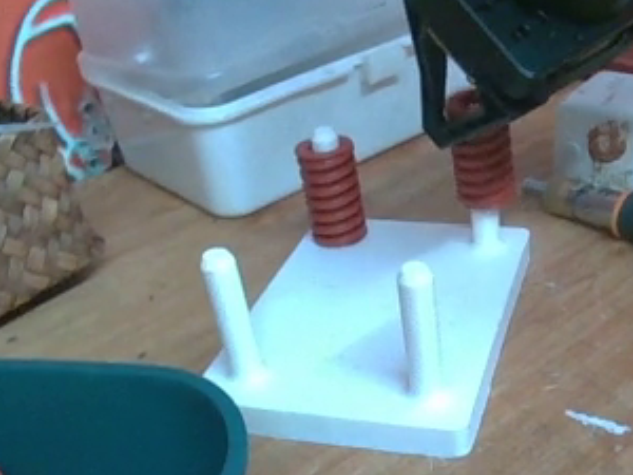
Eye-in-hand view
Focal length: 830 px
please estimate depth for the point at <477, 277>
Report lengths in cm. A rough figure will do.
~40 cm
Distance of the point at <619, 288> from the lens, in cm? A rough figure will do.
~40 cm
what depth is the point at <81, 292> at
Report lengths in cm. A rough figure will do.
~47 cm
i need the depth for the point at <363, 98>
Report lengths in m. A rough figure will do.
~0.54 m
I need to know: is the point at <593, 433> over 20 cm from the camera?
yes
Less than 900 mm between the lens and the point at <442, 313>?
yes
